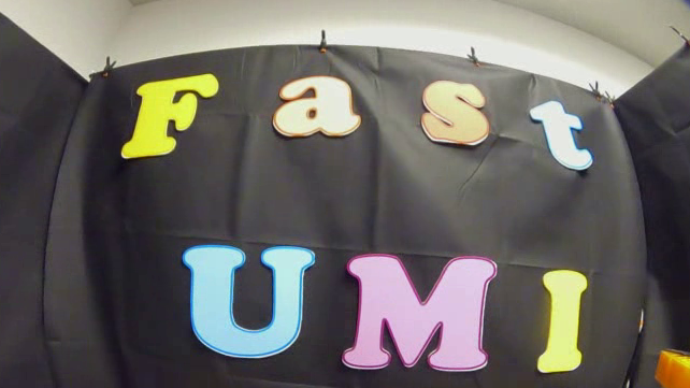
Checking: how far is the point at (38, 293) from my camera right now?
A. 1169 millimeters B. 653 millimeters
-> B
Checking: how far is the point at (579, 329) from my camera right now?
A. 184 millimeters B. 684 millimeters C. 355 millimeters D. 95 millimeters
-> B
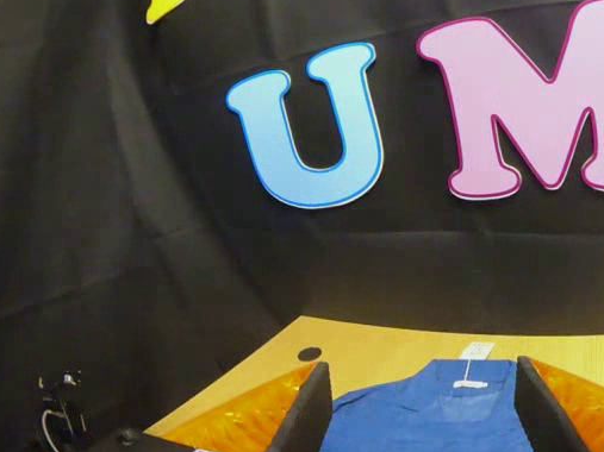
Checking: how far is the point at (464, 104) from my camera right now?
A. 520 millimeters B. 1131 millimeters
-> A
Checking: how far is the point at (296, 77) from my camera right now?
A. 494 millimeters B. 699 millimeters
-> B
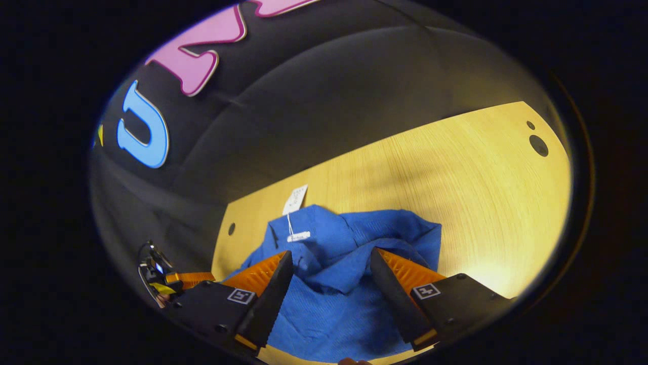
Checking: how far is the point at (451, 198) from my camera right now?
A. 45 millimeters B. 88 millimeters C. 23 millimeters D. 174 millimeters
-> D
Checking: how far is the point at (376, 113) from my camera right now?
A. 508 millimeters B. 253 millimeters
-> B
